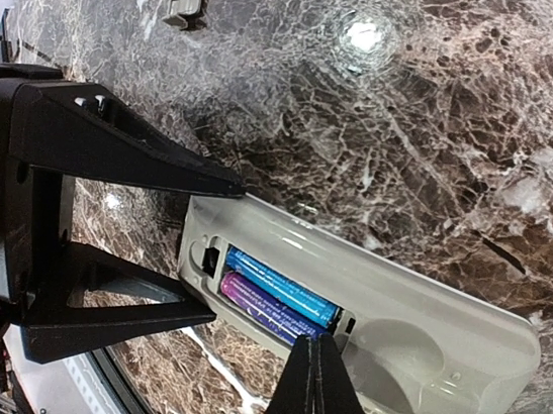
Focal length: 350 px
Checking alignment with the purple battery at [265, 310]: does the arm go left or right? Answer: left
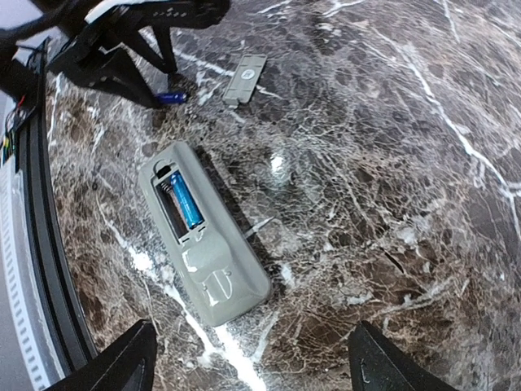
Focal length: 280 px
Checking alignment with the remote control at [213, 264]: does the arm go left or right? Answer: left
